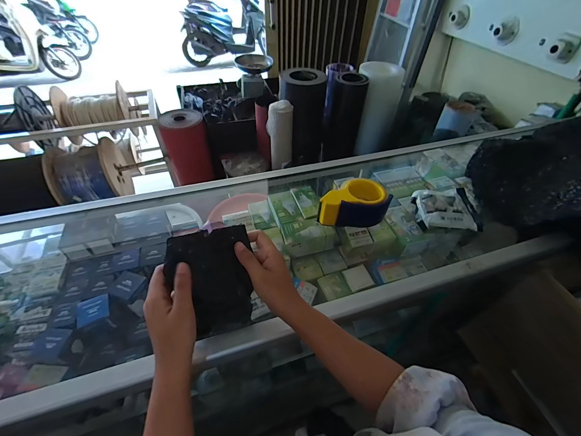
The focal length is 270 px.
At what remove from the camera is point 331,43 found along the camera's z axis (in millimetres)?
2405

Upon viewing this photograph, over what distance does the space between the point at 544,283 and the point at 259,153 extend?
142.4 cm

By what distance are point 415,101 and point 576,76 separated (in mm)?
623

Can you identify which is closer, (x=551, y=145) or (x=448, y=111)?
(x=551, y=145)

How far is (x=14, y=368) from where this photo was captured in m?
0.484

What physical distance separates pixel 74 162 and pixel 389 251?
140.7cm

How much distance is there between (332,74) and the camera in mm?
1455

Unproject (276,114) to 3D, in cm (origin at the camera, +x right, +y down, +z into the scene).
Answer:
(-6.7, -50.5, 132.8)

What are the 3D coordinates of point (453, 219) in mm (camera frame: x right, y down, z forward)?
(333, 4, 554)

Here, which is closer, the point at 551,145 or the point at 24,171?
the point at 551,145

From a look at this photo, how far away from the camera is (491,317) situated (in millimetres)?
673

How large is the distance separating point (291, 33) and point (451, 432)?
262.7 centimetres

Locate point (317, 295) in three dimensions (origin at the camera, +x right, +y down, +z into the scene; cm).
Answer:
(6.0, 17.0, 59.5)

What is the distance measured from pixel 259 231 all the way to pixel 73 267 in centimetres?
45.9

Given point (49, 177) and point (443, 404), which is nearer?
point (443, 404)

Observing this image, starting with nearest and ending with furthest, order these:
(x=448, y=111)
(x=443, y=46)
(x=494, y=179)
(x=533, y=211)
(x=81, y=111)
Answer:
(x=533, y=211) → (x=494, y=179) → (x=448, y=111) → (x=81, y=111) → (x=443, y=46)

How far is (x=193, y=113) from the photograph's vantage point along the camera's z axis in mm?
1362

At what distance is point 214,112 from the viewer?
63.79 inches

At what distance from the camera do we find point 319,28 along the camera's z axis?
230.1 cm

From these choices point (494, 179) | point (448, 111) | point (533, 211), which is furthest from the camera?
point (448, 111)

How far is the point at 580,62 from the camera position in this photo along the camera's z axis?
1.081 meters

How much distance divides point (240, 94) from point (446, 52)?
144.8 cm

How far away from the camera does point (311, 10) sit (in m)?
2.190
